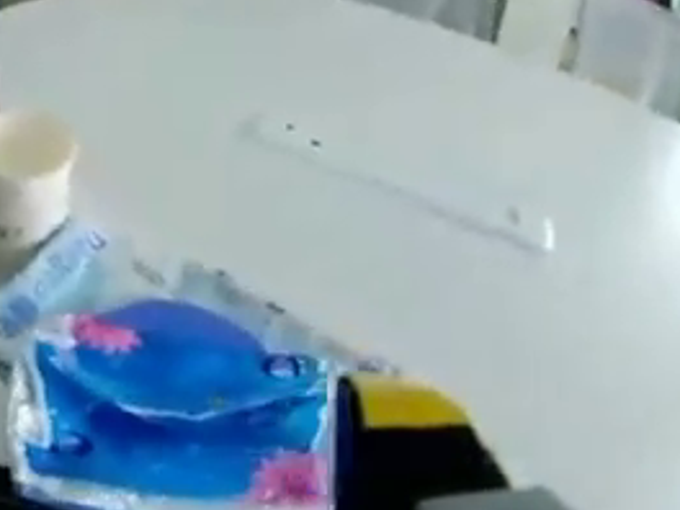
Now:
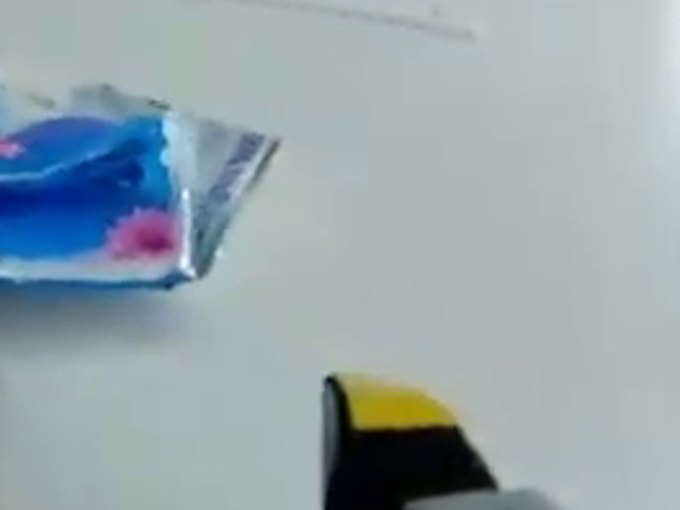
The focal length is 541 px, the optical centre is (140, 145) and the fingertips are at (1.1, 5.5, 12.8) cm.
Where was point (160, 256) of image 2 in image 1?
[303, 505]
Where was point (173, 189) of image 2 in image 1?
[319, 434]
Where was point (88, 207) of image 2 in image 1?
[231, 445]
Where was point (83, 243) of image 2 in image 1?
[227, 486]
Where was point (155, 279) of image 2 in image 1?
out of view
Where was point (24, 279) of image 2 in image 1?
out of view
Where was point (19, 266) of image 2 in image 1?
[164, 508]
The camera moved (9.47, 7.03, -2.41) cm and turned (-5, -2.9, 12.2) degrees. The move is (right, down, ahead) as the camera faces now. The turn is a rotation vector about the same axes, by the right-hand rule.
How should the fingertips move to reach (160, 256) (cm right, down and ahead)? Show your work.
Match in image 1: (303, 505)
Lens distortion: too large to triangulate
Depth by eye ≈ 20.6 cm
Right of the camera = (x - centre x) * depth / focal length = (160 - 140) * 20.6 / 541 = 0.8 cm
Down from the camera = (y - centre y) * depth / focal length = (256 - 145) * 20.6 / 541 = 4.2 cm
From the fingertips = (right, down, depth) - fingertips = (0.8, 4.2, 20.6) - (1.1, 5.5, 12.8) = (-0.3, -1.3, 7.8) cm
Between the fingers? no
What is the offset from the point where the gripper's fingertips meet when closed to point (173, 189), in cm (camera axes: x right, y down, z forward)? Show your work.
Match in image 1: (319, 434)
Lens distortion: too large to triangulate
Depth by eye ≈ 22.5 cm
Right of the camera = (x - centre x) * depth / focal length = (173 - 140) * 22.5 / 541 = 1.4 cm
Down from the camera = (y - centre y) * depth / focal length = (189 - 145) * 22.5 / 541 = 1.8 cm
From the fingertips = (right, down, depth) - fingertips = (1.4, 1.8, 22.5) - (1.1, 5.5, 12.8) = (0.3, -3.7, 9.7) cm
Between the fingers? no
